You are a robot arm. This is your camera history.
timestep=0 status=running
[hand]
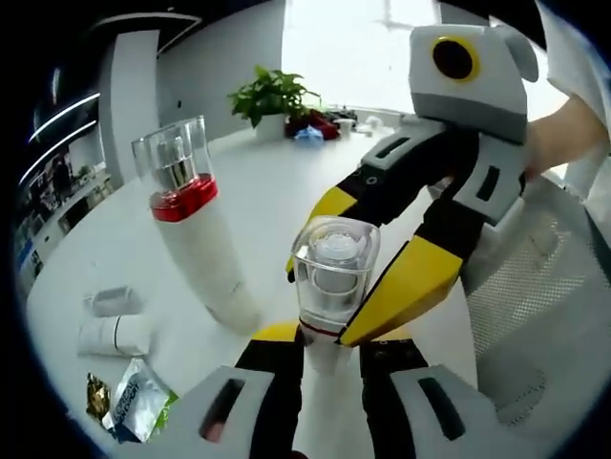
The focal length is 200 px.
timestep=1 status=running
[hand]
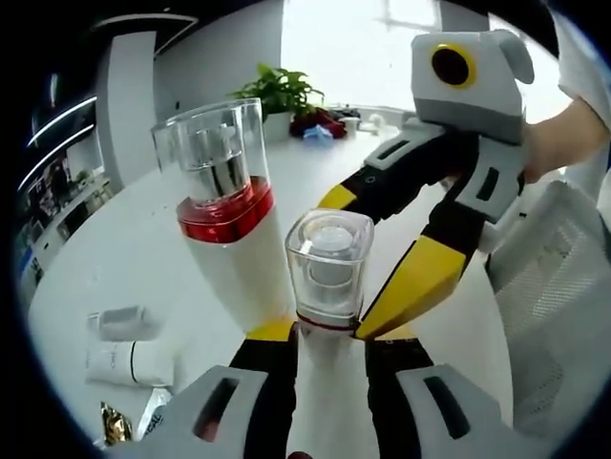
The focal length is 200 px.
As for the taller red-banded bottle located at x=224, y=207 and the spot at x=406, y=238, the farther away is the spot at x=406, y=238.
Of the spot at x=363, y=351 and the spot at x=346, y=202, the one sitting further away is the spot at x=363, y=351.
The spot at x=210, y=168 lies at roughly 0.059 metres from the camera.
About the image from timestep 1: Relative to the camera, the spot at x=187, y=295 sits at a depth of 0.179 metres.
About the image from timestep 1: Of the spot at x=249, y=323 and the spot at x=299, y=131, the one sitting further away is the spot at x=299, y=131.
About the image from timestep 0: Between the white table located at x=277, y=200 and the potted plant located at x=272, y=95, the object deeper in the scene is the potted plant.
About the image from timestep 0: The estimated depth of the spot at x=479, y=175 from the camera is 0.071 metres.
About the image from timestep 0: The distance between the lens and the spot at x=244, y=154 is 0.653 metres.
